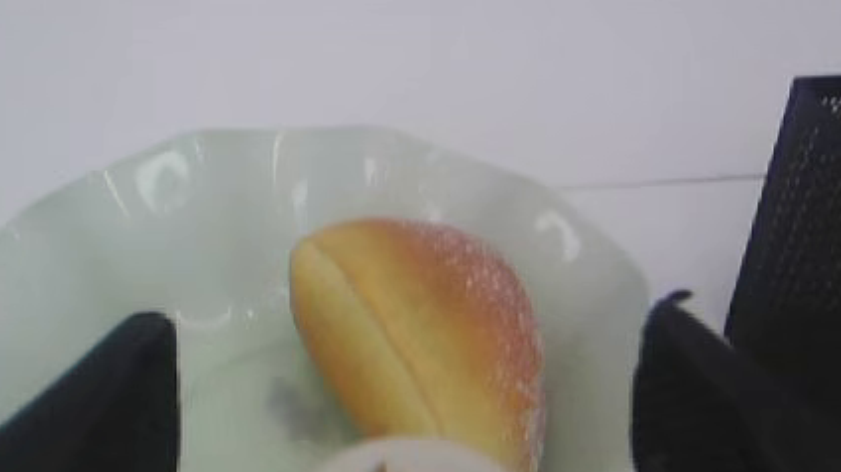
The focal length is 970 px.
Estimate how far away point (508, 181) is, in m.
0.351
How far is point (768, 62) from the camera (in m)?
0.589
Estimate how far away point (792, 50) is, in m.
0.608
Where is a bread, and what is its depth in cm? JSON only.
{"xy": [415, 322], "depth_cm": 28.8}
